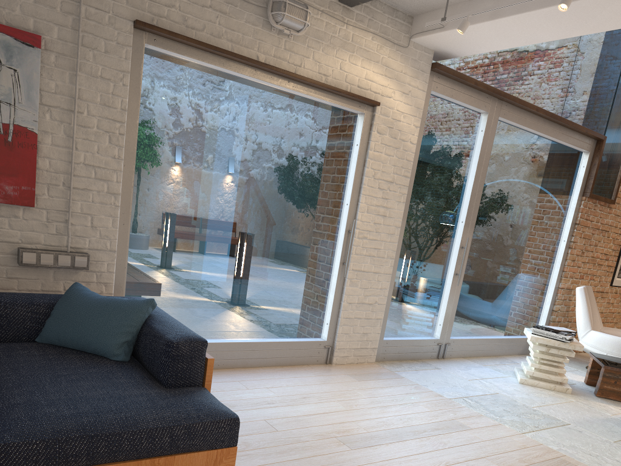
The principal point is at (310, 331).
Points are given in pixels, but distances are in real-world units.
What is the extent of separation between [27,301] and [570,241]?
6.21m

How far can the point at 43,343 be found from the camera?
290cm

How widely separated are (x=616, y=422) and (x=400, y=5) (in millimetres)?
3909

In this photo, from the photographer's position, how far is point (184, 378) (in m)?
2.67

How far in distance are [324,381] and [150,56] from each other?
2671 mm

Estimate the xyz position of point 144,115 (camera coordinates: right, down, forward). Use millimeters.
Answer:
(-1102, -1434, 3513)

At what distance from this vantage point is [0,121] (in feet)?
9.76

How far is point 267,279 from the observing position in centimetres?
439

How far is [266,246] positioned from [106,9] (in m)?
1.89

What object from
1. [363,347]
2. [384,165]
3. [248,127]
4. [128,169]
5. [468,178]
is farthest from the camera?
[468,178]

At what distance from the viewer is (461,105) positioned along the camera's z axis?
5.09 meters

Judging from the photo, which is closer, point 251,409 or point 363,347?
point 251,409

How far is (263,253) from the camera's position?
4.30 meters

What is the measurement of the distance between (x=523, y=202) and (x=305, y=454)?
4.44 m

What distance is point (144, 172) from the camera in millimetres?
3608

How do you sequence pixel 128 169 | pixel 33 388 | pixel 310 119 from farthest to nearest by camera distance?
1. pixel 310 119
2. pixel 128 169
3. pixel 33 388

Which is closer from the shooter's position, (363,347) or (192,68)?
(192,68)

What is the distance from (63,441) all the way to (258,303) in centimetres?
254

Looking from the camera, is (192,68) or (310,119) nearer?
(192,68)

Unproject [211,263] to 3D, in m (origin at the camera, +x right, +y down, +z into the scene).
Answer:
(-0.76, -0.52, 4.07)

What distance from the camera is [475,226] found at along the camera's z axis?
18.6ft

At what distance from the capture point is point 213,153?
3843 mm

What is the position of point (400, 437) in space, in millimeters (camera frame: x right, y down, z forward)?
(596, 698, 3499)
